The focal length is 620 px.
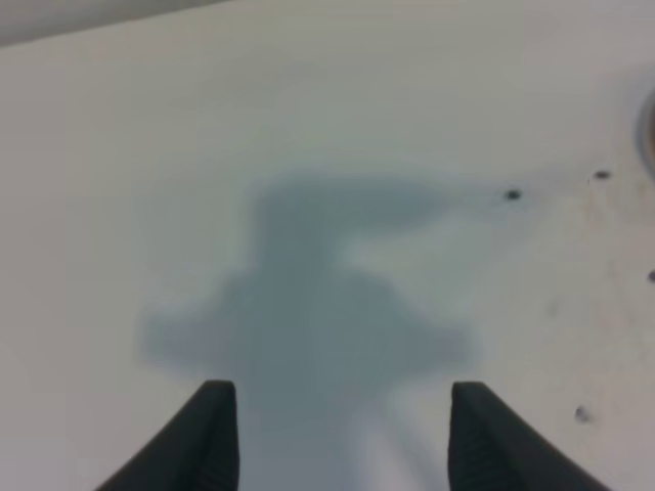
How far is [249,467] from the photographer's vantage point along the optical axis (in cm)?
33.0

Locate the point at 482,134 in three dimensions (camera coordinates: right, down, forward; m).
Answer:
(0.106, -0.072, 0.421)

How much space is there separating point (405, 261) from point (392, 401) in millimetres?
84

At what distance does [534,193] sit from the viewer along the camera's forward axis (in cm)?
39.1

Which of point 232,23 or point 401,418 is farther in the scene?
point 232,23

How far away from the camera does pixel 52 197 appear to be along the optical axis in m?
0.426

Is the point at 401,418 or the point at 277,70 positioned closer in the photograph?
the point at 401,418

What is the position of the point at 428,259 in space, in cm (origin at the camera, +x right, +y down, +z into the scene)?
(6.2, 1.1, 37.5)

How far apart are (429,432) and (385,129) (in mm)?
205

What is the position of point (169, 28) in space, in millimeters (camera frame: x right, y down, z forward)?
(-121, -165, 488)

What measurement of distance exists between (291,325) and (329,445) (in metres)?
0.071

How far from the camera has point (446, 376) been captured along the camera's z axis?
13.46 inches

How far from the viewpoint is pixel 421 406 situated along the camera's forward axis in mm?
336

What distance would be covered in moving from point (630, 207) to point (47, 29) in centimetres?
45.1

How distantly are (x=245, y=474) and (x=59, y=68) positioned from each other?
0.337 metres

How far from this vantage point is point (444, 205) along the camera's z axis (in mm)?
393

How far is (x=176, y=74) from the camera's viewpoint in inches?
18.36

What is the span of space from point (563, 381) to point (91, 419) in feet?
0.851

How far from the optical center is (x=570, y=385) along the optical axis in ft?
1.093

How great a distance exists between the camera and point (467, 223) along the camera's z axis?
0.385 metres
